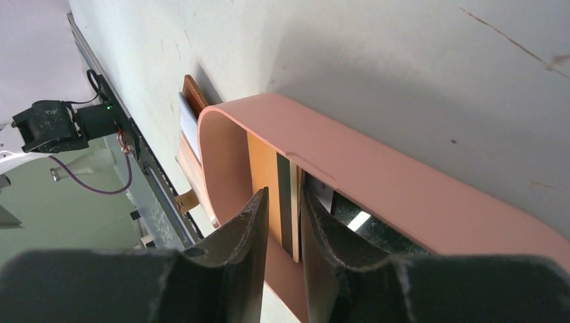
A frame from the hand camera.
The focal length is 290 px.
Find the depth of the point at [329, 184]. 9.7 centimeters
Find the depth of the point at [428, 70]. 10.2 centimeters
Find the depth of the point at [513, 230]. 8.6 centimeters
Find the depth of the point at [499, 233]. 8.3 centimeters
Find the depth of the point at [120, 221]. 159.0 centimeters
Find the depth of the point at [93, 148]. 93.7 centimeters
